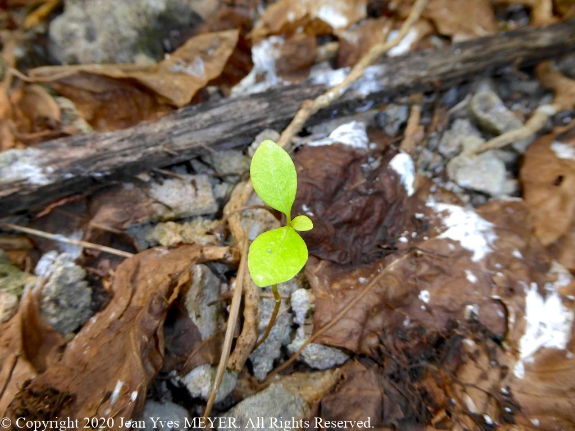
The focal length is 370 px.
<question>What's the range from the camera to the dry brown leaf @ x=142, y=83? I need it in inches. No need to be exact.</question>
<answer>6</answer>
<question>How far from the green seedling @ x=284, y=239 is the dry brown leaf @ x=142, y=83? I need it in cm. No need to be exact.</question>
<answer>10</answer>
